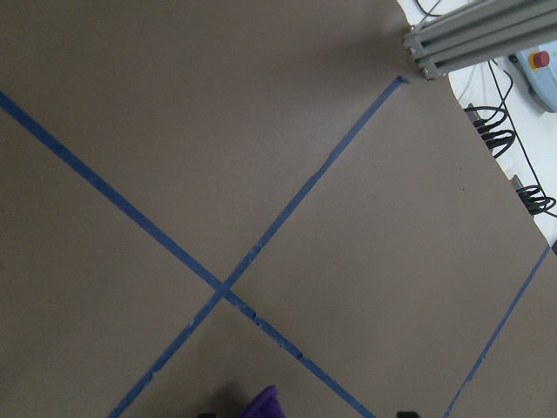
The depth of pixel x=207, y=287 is 413 mm.
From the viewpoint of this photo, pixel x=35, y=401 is 349 mm away.
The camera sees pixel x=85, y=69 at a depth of 354 mm.
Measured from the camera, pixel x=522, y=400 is 663 mm away.
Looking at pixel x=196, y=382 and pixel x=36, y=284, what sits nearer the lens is pixel x=36, y=284.
